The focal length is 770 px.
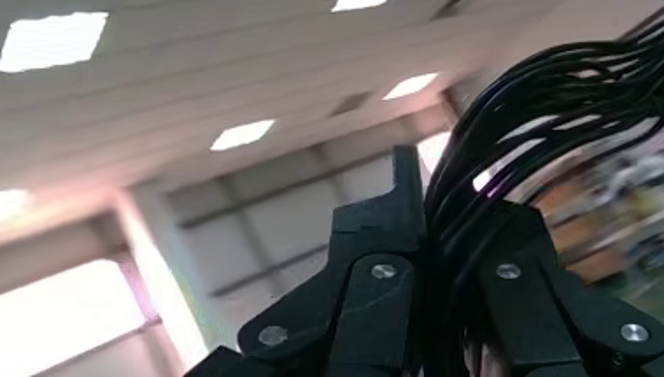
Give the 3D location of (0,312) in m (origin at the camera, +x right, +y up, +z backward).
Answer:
(-3.857, -1.448, -9.193)

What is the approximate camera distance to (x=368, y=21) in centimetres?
815.7

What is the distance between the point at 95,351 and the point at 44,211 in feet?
6.172

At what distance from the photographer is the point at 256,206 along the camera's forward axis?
36.116ft

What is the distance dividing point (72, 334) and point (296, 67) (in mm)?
4253

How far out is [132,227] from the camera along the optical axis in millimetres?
9815

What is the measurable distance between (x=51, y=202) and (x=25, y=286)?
4.494 feet

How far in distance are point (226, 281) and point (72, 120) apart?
12.942 ft

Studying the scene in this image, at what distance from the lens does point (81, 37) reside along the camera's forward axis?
228.22 inches

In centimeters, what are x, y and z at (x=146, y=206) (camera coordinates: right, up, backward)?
(-234.9, -21.6, -990.1)

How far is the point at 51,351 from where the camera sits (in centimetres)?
926.6

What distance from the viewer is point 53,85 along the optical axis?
246.58 inches

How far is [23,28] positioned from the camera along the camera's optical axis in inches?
208.82

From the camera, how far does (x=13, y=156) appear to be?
23.506 ft

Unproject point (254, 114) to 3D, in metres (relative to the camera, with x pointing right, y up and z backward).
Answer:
(-0.906, 0.882, -9.169)

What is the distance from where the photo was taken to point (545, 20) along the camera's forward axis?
10908mm
